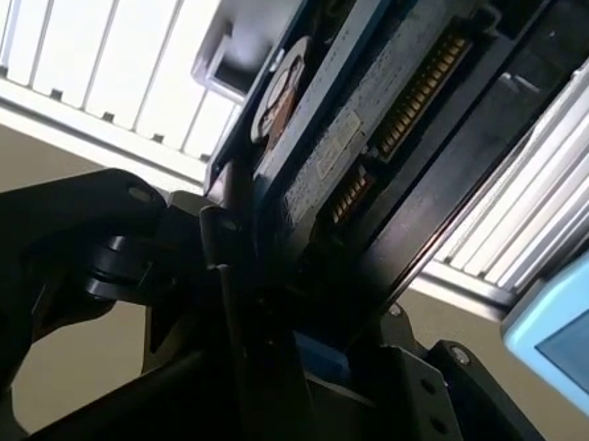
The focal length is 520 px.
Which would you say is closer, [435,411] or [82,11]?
[435,411]

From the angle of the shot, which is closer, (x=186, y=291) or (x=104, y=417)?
(x=104, y=417)

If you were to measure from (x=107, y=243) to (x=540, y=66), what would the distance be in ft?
0.261

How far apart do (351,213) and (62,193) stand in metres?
0.055

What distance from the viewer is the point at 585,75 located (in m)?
0.409

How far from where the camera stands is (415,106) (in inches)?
3.80

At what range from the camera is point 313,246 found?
10.5cm

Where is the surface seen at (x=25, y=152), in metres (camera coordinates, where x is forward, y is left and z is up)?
(1.212, 0.642, 0.163)

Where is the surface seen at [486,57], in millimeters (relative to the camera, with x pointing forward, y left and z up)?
(89, -32, 27)

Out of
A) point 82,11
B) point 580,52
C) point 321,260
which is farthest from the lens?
point 82,11

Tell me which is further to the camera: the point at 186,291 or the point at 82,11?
the point at 82,11

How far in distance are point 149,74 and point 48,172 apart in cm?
99.3

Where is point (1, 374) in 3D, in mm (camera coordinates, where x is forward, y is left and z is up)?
(60, 35, -19)

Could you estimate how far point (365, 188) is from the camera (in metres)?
0.103

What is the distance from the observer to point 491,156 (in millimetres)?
91

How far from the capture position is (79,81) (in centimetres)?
37.8

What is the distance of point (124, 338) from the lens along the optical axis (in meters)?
1.409

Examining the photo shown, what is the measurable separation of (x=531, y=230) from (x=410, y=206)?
0.420 m

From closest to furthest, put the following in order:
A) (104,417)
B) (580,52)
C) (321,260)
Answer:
(104,417)
(580,52)
(321,260)

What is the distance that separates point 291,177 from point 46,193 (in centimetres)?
5.6

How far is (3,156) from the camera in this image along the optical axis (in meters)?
1.213

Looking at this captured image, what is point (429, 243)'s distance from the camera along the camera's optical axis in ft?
0.323
